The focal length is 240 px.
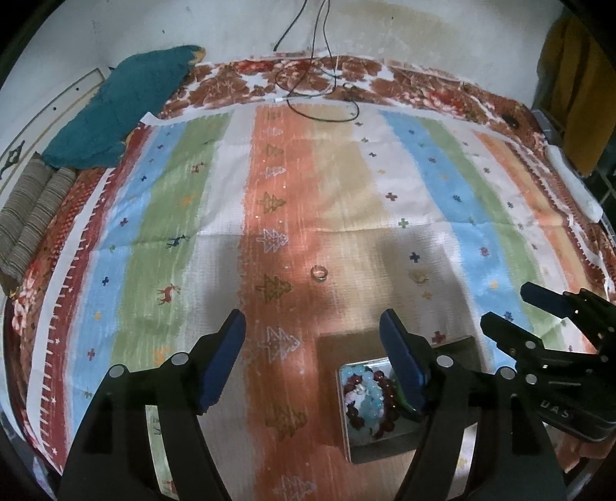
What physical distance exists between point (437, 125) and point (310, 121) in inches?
14.83

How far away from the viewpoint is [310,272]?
28.4 centimetres

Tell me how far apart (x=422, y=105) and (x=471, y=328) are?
2.278ft

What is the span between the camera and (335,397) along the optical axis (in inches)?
8.11

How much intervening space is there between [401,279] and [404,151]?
29.8 cm

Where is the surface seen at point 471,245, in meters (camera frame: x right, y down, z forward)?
(0.254, -0.014, 0.315)

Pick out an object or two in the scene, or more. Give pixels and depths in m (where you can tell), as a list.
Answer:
- small metal tin [358, 448]: 0.175 m
- striped bolster [30, 207]
- teal cloth [123, 104]
- pale gold trinket [419, 276]: 0.288 m
- small silver ring [318, 273]
- mustard garment [577, 96]

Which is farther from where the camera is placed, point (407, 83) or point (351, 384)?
point (407, 83)

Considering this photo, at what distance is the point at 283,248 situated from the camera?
29.8 cm

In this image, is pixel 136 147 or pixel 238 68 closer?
pixel 136 147

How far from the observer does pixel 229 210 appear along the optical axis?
12.77 inches

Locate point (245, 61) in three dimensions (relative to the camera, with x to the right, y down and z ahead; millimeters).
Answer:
(-243, -702, 628)

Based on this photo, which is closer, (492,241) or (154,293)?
(154,293)

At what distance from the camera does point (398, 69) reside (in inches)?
25.36

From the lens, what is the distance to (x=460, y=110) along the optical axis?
2.016 ft

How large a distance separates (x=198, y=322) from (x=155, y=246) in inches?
5.48

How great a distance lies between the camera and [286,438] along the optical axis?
17.6cm

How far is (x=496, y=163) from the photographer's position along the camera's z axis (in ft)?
1.562
